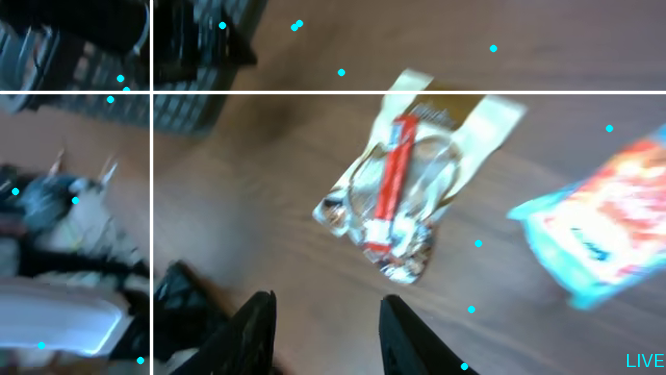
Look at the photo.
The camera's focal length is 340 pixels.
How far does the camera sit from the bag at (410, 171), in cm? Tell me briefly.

Roughly 38.1 centimetres from the viewpoint.

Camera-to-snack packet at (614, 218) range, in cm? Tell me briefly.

19.5 centimetres from the camera.

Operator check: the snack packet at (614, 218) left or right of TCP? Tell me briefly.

Hmm, right.

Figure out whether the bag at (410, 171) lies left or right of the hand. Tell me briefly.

Easy: right.

